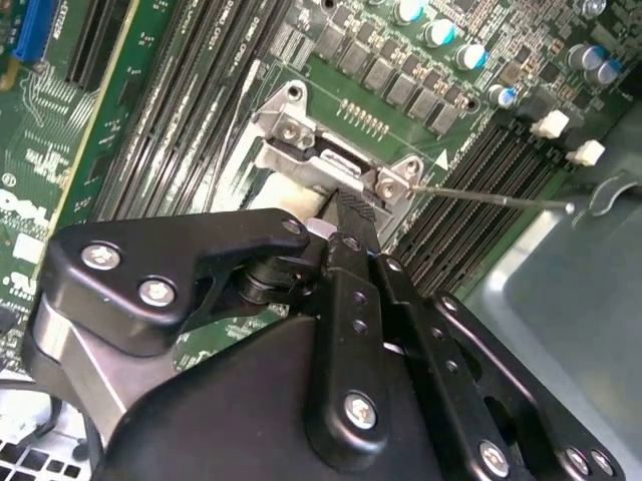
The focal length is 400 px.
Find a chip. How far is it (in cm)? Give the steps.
Position in the image: (375, 80)
Opposite edges: (371, 88), (386, 62)
Size in pixels = √((386 - 371)² + (88 - 62)²) = 30 px
Physical size ≈ 1.0 cm
Distance = focal length × physical size / size in pixels = 400 × 1.0 / 30 = 13.3 cm
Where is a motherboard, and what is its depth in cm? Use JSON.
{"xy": [138, 104], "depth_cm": 14.8}
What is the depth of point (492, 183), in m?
0.170
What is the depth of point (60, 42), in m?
0.140
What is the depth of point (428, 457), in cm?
7.0
